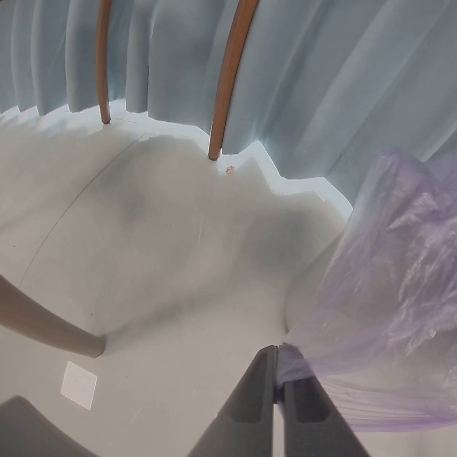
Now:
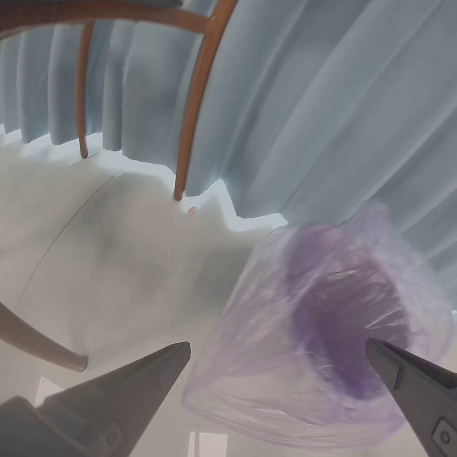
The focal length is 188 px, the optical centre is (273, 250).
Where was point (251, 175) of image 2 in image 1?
[300, 127]
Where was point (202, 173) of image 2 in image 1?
[242, 128]
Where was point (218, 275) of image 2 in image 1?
[264, 239]
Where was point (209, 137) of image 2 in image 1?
[252, 84]
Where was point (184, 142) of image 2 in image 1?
[224, 88]
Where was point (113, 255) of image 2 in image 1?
[139, 217]
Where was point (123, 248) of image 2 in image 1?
[151, 209]
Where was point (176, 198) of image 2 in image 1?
[211, 157]
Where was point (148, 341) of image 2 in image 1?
[183, 317]
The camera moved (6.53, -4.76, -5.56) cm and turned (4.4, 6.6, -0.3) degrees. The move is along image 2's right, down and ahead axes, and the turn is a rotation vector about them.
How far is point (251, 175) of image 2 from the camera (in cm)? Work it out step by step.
In image 1: (300, 127)
Lens distortion: too large to triangulate
Depth by eye ≈ 41.3 cm
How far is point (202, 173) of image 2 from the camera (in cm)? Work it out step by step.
In image 1: (242, 128)
Lens distortion: too large to triangulate
Depth by eye ≈ 42.2 cm
